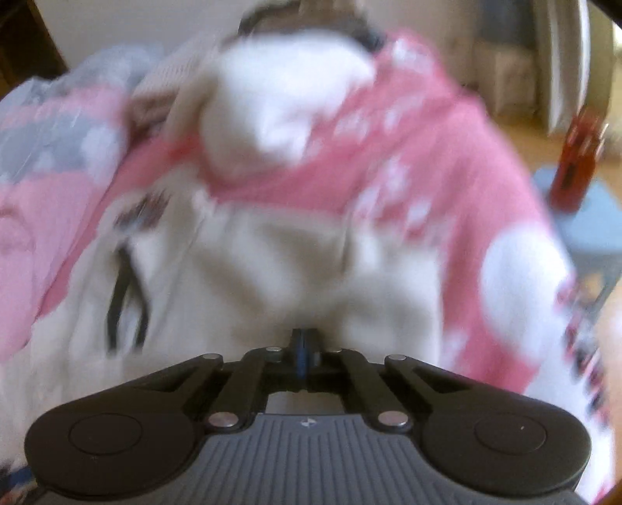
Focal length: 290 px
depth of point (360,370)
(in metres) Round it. approximately 0.08 m
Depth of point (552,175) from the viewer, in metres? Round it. approximately 0.43 m
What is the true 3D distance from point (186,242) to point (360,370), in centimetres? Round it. approximately 18 cm
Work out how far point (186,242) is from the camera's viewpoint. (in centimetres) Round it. approximately 21 cm
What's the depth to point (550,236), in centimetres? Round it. approximately 16 cm
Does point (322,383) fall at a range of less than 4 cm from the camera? nope
